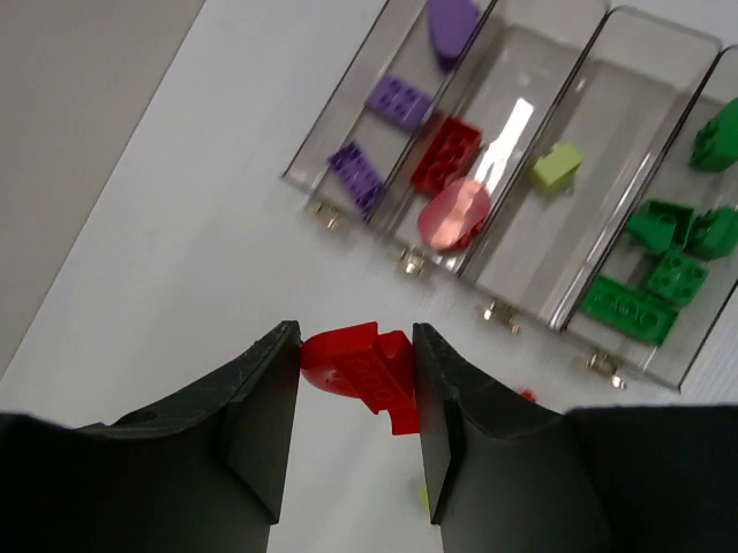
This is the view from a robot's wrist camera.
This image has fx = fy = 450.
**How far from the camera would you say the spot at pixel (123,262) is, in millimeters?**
454

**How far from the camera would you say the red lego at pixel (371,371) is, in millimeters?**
140

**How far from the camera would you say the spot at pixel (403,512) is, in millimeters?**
371

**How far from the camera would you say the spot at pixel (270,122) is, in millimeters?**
435

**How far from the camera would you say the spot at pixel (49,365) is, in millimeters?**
460

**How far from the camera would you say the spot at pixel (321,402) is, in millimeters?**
396

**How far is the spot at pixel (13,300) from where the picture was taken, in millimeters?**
441

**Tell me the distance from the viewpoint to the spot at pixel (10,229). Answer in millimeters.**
406

